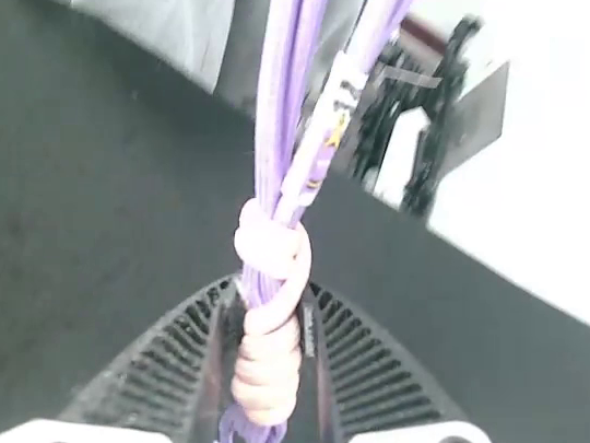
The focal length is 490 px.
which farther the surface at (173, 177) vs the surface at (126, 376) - the surface at (173, 177)
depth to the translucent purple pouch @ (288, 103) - 10.3 centimetres
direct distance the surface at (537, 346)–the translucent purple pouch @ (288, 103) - 43.3 centimetres
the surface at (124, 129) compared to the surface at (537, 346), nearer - the surface at (124, 129)
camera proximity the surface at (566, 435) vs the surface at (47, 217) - the surface at (47, 217)
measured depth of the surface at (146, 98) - 39.2 centimetres
